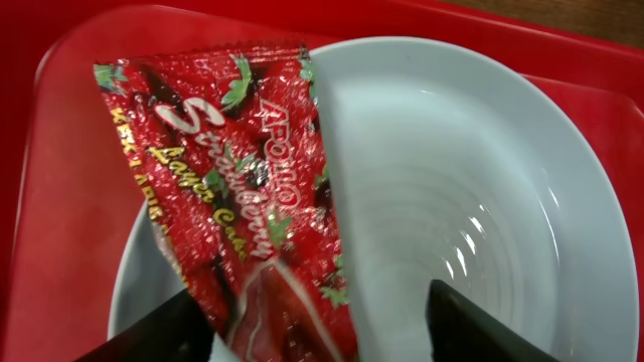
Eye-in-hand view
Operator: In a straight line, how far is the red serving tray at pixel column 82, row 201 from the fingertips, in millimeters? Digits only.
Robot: 82
